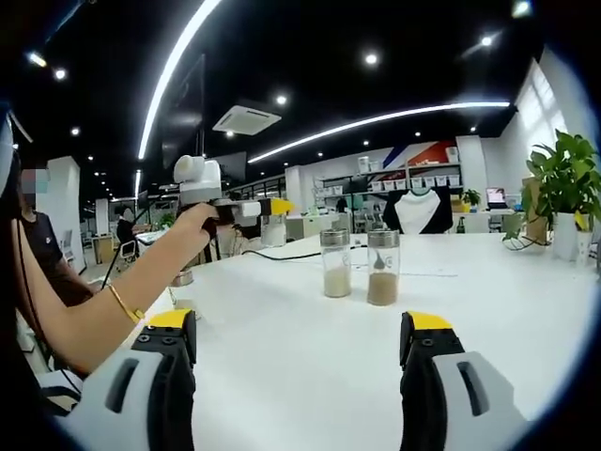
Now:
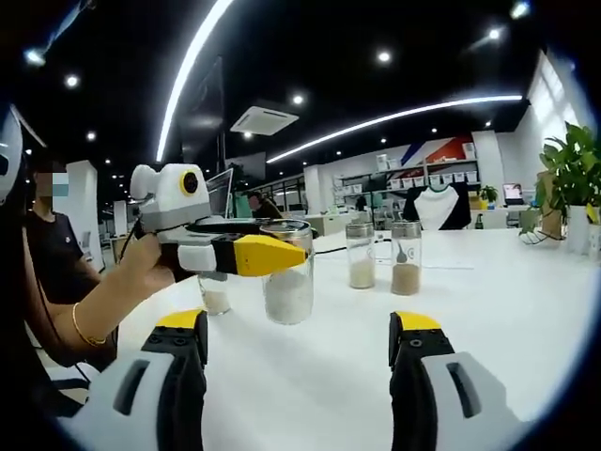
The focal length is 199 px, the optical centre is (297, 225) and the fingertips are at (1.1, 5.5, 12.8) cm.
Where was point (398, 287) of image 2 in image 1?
[374, 297]
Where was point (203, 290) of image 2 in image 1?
[174, 299]
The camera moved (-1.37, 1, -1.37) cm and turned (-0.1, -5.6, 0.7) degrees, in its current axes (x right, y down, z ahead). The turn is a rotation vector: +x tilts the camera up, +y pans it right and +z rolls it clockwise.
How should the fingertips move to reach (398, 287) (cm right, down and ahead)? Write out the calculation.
In image 1: (374, 297)
Lens distortion: too large to triangulate
Estimated depth ≈ 29.5 cm
Right of the camera ≈ 17.1 cm
Down from the camera ≈ 10.6 cm
Offset = (right, down, depth) - fingertips = (17.1, 10.6, 29.5) - (1.1, 5.5, 12.8) = (16.0, 5.1, 16.7) cm
Between the fingers? no
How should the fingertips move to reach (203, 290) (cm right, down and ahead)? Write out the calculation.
In image 1: (174, 299)
Lens distortion: too large to triangulate
Estimated depth ≈ 28.3 cm
Right of the camera ≈ -15.3 cm
Down from the camera ≈ 10.5 cm
Offset = (right, down, depth) - fingertips = (-15.3, 10.5, 28.3) - (1.1, 5.5, 12.8) = (-16.4, 5.0, 15.5) cm
Between the fingers? no
